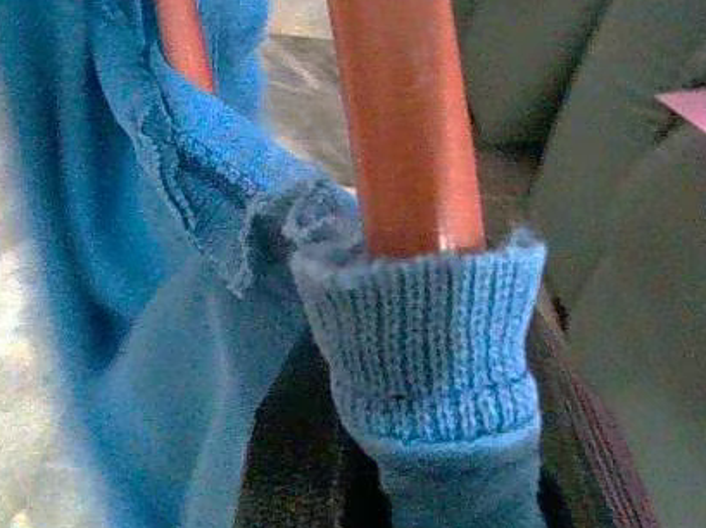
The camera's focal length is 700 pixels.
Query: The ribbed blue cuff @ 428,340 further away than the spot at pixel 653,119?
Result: no
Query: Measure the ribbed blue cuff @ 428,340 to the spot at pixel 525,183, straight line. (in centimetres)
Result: 92.9 cm
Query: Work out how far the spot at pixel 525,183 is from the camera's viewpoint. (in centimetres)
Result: 95.0 cm
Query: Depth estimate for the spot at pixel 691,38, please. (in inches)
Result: 21.5 in
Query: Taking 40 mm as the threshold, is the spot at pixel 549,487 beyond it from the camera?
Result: yes
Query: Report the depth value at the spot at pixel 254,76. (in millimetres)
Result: 151 mm
